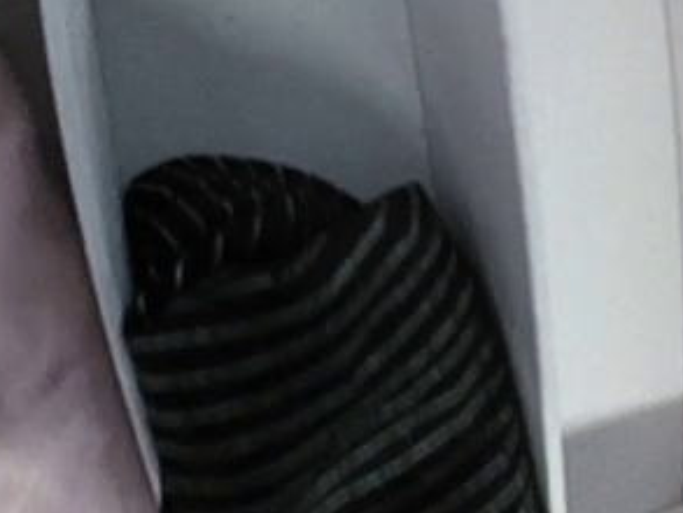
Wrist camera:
Give me the range from the camera to the surface at (679, 201). Report lengths in centimeters. Digits only.
=> 16.6
What depth does the camera see the surface at (367, 446) at? Report lengths in centimeters. Digits only.
=> 11.1
Please report the distance between the lens and the surface at (141, 507). Report lengths in centimeters. Digits only.
=> 10.9
How far is the surface at (115, 40) from me, looking through this camera? Report lengths in centimeters. Digits only.
=> 13.3
Estimate the camera's range to the surface at (134, 280). Report lengths in centimeters. Digits only.
=> 11.4
Give the depth of the surface at (544, 399) relative to the camera. Report lengths in centimeters. Digits only.
=> 11.8
